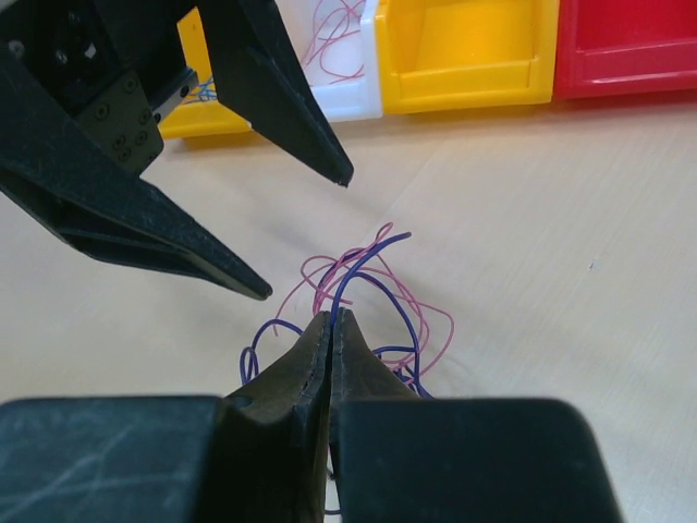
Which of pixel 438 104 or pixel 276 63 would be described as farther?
pixel 438 104

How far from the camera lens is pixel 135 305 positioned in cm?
34.9

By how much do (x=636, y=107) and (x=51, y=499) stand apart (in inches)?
14.26

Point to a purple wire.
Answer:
(349, 272)

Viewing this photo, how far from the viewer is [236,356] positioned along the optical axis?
0.29 meters

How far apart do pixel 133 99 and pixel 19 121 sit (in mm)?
61

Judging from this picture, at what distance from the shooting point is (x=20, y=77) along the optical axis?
4.14 inches

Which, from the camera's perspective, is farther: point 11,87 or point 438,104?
point 438,104

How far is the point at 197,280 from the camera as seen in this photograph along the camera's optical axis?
342 millimetres

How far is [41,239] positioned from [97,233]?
357mm

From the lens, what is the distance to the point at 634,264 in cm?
24.1

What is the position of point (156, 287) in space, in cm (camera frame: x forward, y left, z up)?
(35.2, 16.0, -1.8)

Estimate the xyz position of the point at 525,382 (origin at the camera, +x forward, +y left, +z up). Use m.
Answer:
(0.230, -0.094, -0.063)

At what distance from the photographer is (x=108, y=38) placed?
140 mm

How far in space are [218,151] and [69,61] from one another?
0.28m

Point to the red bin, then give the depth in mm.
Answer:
(626, 71), 265 mm

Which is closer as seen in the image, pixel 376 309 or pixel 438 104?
pixel 376 309

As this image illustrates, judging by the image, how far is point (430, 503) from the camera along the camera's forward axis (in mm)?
29

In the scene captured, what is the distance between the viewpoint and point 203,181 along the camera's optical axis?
399mm
